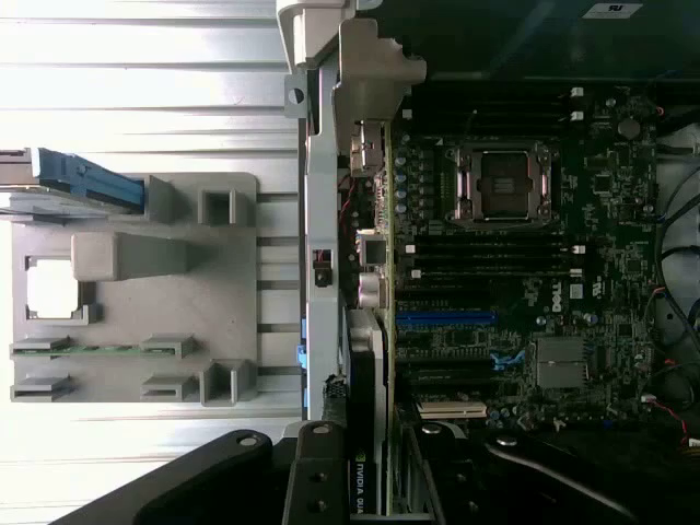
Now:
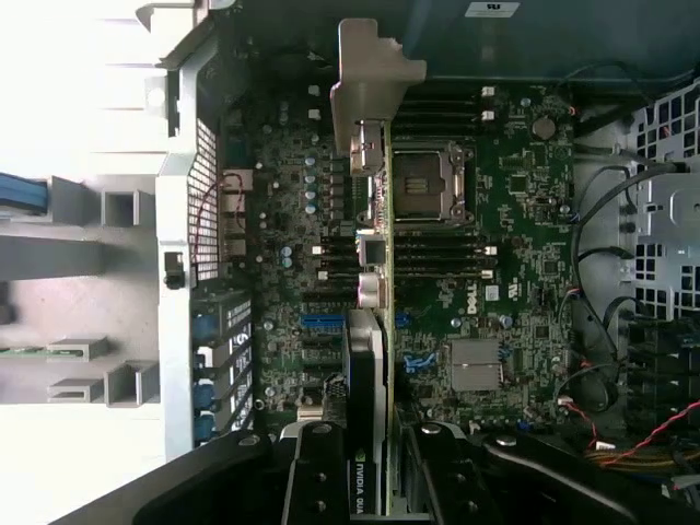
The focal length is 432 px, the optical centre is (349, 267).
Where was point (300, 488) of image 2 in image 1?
on the gripper
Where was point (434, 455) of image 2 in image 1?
on the gripper
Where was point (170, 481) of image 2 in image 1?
on the gripper
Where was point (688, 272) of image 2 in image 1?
out of view
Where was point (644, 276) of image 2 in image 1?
out of view
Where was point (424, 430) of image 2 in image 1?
on the gripper
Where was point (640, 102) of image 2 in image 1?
out of view
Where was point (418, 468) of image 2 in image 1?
on the gripper
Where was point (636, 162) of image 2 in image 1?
out of view
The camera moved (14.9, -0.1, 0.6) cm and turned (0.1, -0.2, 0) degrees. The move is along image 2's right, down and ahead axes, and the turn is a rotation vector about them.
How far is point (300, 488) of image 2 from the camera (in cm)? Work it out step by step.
Same point in image 1: it moves with the camera, so can't triangulate
Estimated depth: about 8.0 cm
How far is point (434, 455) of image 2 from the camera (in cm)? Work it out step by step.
Same point in image 1: it moves with the camera, so can't triangulate
Estimated depth: about 9.3 cm
